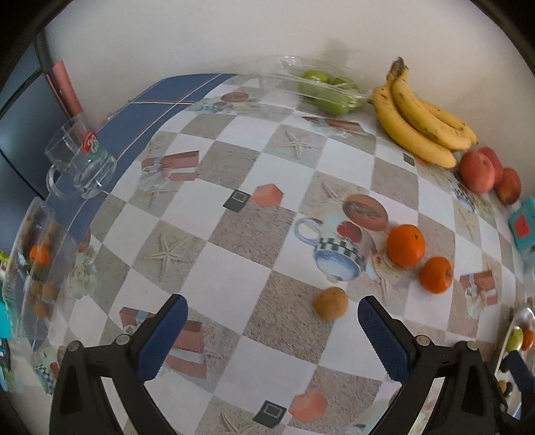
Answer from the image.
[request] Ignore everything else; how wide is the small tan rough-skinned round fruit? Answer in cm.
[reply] Around 2.7 cm
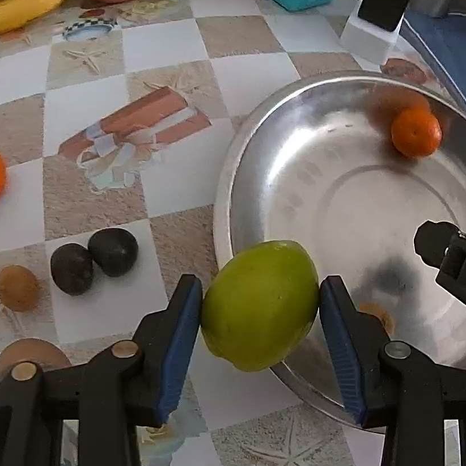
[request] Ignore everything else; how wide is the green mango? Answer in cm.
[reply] Around 4.9 cm
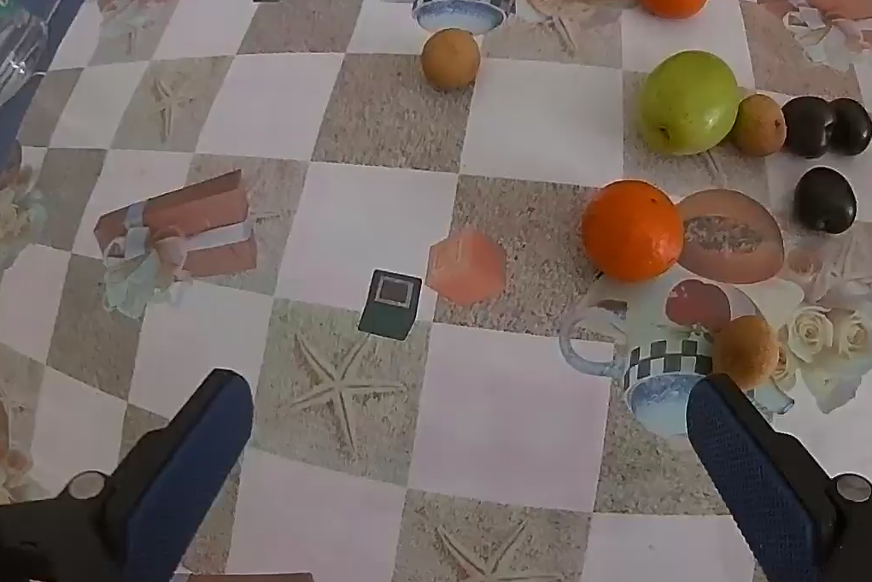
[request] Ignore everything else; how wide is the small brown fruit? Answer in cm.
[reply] Around 2.5 cm
